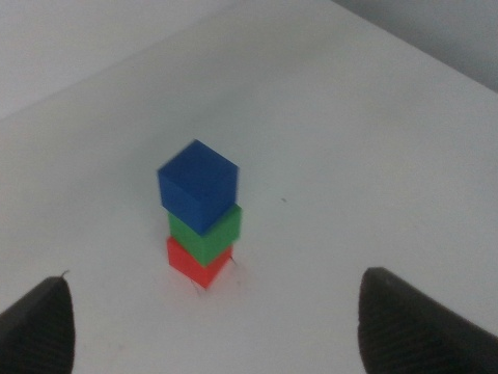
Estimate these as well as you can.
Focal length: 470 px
- Work out how far the gripper fingertips are from the blue cube. (Unit: mm) Answer in a sentence.
- The gap between the jaw tips and the blue cube is about 280mm.
